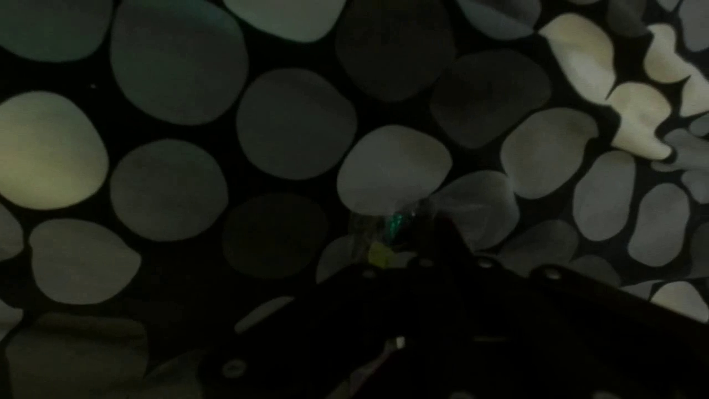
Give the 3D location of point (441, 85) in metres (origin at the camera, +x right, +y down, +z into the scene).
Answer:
(0.031, -0.042, 0.148)

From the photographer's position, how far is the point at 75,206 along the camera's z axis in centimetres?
14.7

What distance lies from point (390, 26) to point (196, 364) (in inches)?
6.34

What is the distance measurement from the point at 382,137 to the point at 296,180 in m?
0.037

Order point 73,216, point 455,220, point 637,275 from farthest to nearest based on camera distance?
point 637,275 > point 455,220 > point 73,216

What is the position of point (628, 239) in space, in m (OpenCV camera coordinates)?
(0.137, 0.019, 0.205)

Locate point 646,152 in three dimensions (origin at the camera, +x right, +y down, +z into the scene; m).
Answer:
(0.126, -0.021, 0.178)

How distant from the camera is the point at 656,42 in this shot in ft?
0.557

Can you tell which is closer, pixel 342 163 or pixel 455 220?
pixel 342 163

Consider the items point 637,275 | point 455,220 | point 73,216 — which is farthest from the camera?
point 637,275

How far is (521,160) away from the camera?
17.1 centimetres

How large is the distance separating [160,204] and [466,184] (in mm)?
120

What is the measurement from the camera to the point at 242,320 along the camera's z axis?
0.180 metres

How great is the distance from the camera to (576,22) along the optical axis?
163 mm

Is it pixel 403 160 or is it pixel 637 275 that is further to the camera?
pixel 637 275

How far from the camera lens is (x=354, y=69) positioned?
0.466 ft

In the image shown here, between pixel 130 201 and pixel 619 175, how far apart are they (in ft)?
0.695

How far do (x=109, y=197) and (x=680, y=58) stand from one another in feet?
0.777

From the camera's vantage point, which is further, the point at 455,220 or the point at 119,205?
the point at 455,220

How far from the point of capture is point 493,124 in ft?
0.521

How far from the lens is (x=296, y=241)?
0.557ft

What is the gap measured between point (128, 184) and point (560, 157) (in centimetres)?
17.3

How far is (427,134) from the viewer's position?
0.155 m
